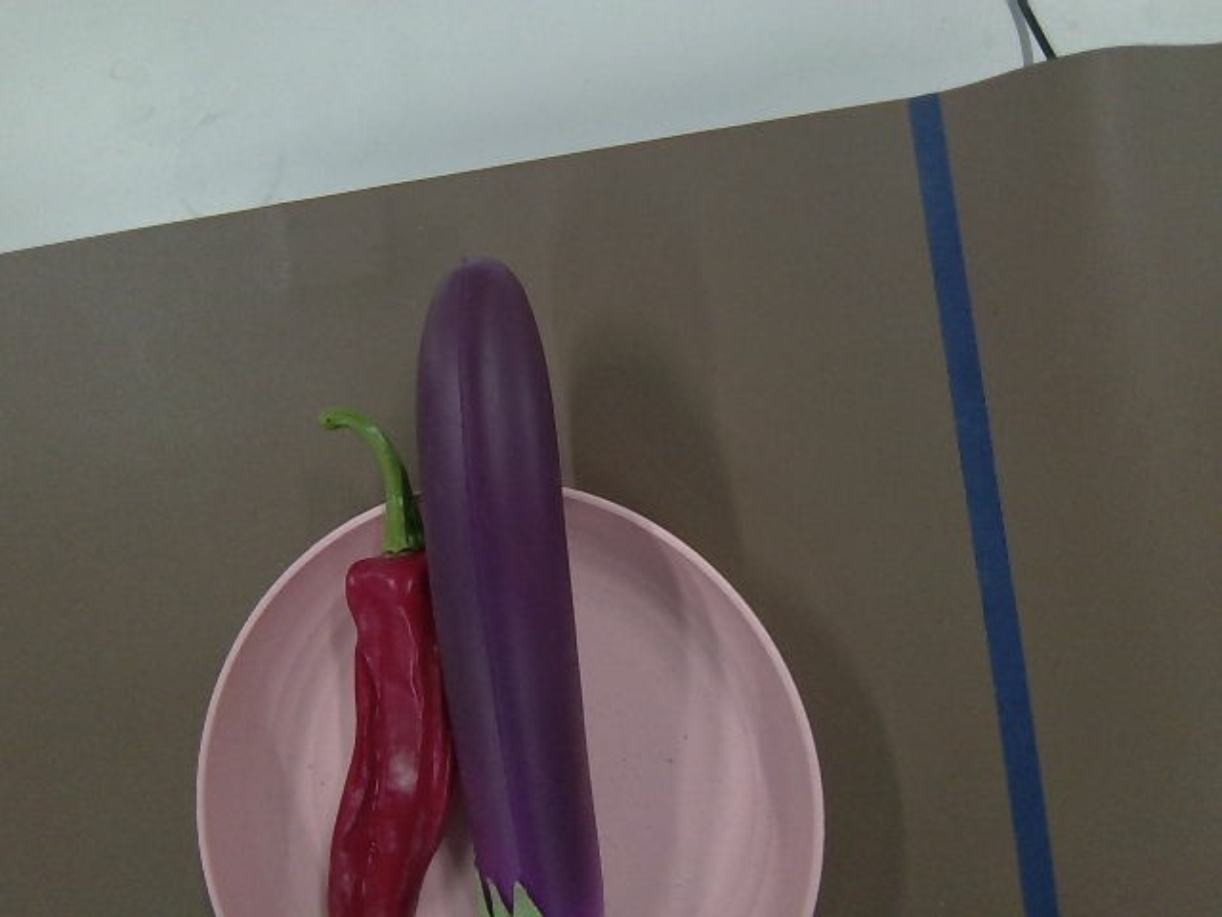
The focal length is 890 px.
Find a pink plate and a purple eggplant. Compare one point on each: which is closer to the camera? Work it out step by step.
Pink plate: at (701, 746), depth ~ 28.9 cm
Purple eggplant: at (485, 419), depth ~ 24.3 cm
Depths: 24.3 < 28.9
Closer: purple eggplant
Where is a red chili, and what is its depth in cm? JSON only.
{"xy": [401, 772], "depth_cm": 26.9}
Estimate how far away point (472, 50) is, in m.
0.438
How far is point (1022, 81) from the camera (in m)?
0.293
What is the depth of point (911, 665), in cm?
28.7
